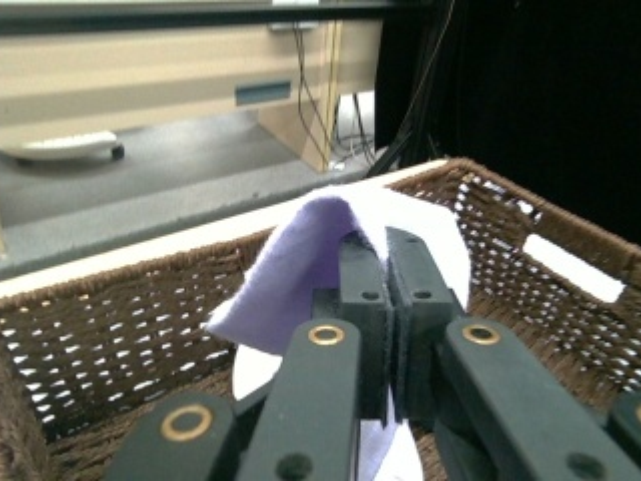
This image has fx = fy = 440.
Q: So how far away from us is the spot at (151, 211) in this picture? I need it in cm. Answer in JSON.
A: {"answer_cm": 157.8}
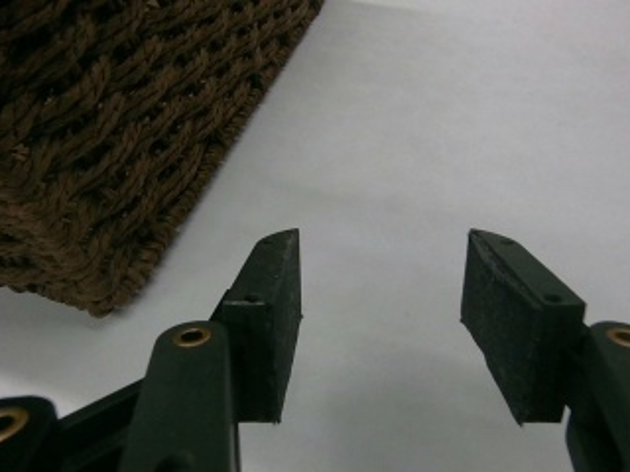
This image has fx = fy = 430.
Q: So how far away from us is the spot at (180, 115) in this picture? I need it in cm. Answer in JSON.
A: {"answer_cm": 15.0}
